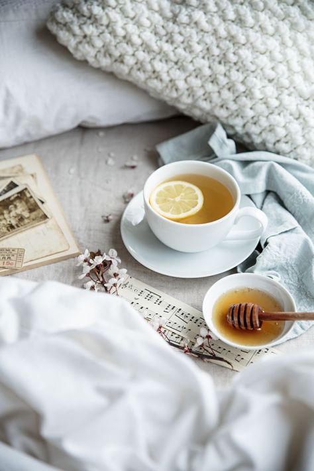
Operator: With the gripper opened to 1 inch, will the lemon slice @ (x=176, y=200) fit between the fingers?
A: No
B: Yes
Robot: A: No
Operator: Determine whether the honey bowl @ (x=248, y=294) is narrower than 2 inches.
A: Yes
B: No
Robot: B: No
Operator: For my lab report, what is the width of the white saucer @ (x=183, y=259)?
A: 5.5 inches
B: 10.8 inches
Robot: A: 5.5 inches
